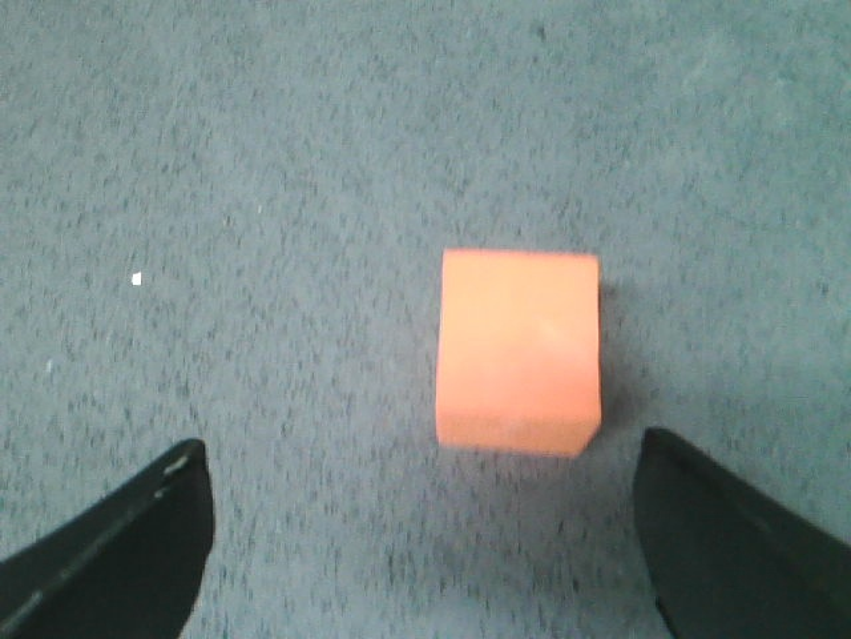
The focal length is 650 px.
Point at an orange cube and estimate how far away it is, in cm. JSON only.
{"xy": [519, 352], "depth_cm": 23.6}
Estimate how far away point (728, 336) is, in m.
0.299
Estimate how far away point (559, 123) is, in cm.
35.5
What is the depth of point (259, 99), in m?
0.372
